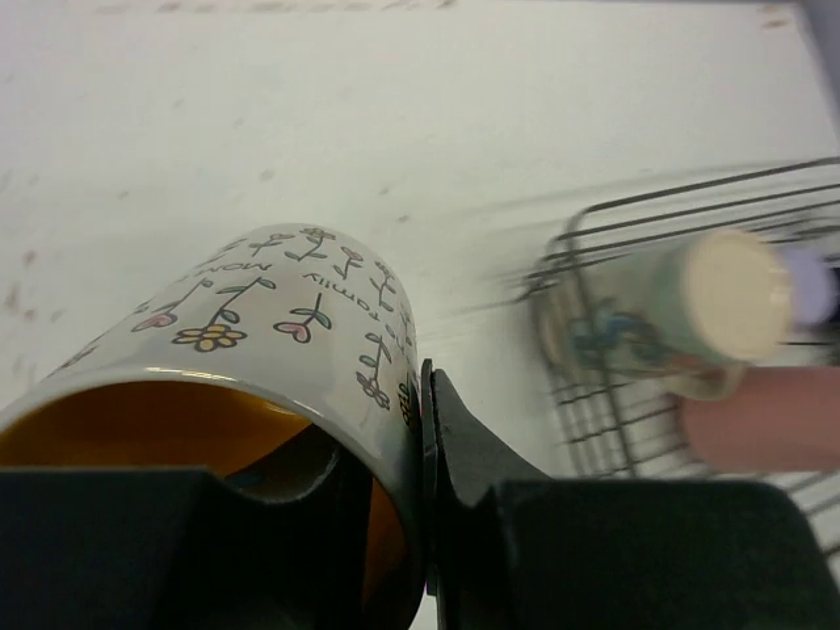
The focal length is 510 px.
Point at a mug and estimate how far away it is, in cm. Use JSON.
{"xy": [692, 309], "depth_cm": 26.8}
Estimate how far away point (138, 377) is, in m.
0.087
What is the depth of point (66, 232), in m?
0.336
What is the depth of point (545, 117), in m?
0.464
